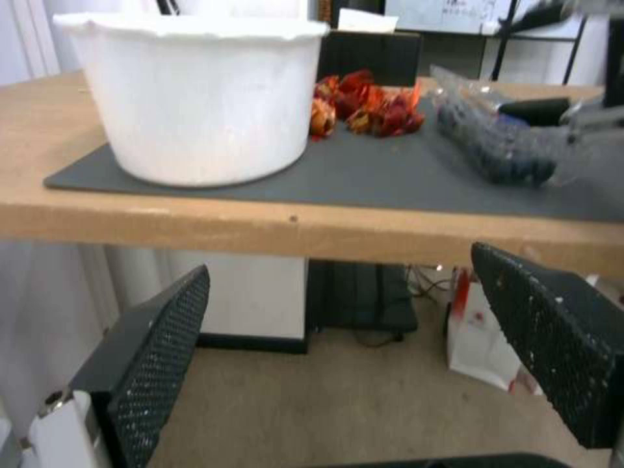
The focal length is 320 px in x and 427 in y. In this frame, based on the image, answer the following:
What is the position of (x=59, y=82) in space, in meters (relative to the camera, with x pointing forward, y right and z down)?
(0.605, -0.480, -0.225)

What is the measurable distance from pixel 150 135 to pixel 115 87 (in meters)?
0.032

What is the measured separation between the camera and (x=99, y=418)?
0.067 meters

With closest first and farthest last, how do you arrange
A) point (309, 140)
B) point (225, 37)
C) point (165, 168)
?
point (225, 37) → point (165, 168) → point (309, 140)

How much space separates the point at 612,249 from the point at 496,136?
0.371 ft

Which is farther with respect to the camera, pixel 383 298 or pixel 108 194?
pixel 383 298

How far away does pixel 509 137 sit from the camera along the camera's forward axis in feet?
0.939

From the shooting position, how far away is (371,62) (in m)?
0.665

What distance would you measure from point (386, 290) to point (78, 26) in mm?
1251

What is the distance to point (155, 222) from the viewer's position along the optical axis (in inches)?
9.07

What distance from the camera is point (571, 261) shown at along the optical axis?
8.86 inches

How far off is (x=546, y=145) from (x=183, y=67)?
0.297 metres

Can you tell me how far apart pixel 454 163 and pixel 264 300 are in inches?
33.84

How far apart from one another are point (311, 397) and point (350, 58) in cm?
78.4

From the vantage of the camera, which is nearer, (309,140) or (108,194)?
(108,194)

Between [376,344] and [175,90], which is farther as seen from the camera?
[376,344]

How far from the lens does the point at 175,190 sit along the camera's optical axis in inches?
10.02

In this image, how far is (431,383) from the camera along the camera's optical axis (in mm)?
1100

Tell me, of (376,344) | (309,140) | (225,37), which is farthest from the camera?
(376,344)

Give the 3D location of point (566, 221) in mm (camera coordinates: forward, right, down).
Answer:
(241, 198, -9)

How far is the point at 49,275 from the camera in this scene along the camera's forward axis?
29.57 inches

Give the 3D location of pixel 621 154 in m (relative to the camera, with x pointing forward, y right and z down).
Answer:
(0.377, 0.374, -0.076)

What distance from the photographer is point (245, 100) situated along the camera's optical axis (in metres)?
0.231
